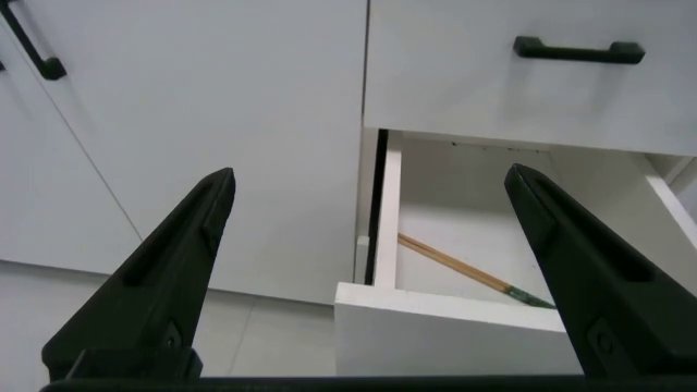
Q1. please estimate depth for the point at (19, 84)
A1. From the lens, the point at (19, 84) is about 43 cm away.

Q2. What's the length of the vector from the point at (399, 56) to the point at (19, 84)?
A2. Going straight from the point at (399, 56) to the point at (19, 84) covers 46 cm.

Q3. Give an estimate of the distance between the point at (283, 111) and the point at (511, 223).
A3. Measured in 3D, the distance from the point at (283, 111) to the point at (511, 223) is 38 cm.

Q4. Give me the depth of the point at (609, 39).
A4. The distance from the camera to the point at (609, 39) is 32 cm.

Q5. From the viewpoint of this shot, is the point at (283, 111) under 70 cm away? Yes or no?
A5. yes

